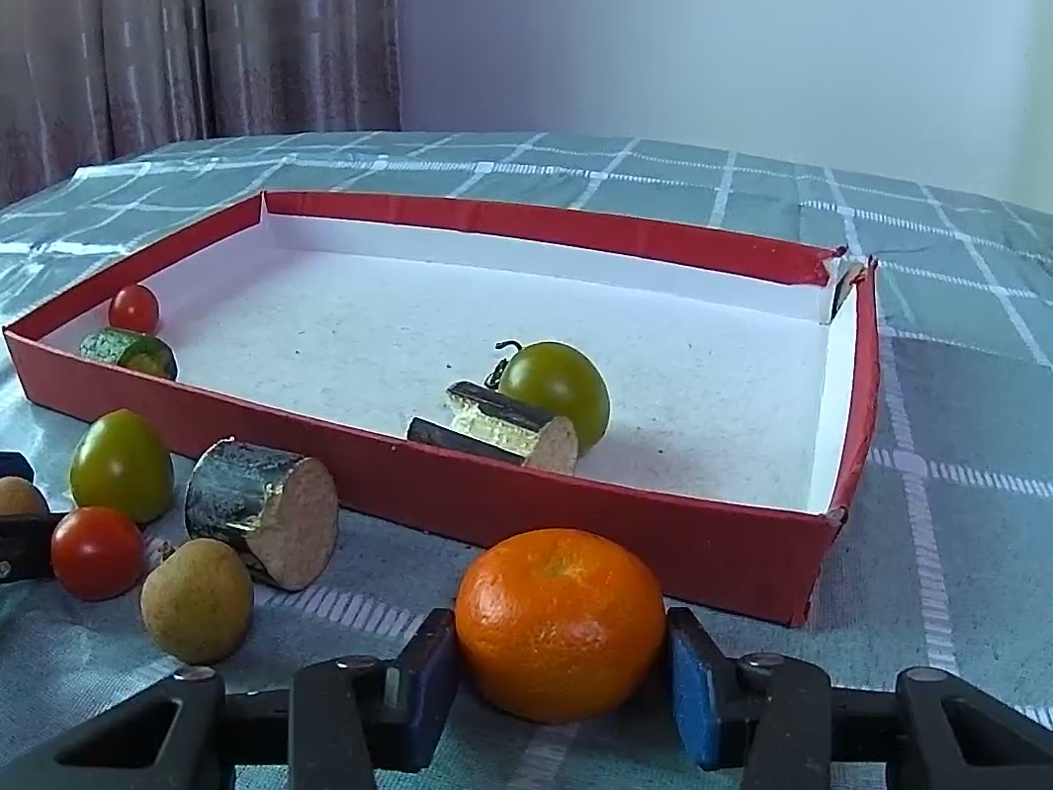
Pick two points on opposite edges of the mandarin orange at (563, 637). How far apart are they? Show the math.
Real span ≈ 3.6 cm
Endpoints: (541, 530), (581, 719)
Span in pixels = sqrt((581 - 541)^2 + (719 - 530)^2) = 193 px
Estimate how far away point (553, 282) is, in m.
0.344
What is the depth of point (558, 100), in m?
1.203
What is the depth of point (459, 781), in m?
0.135
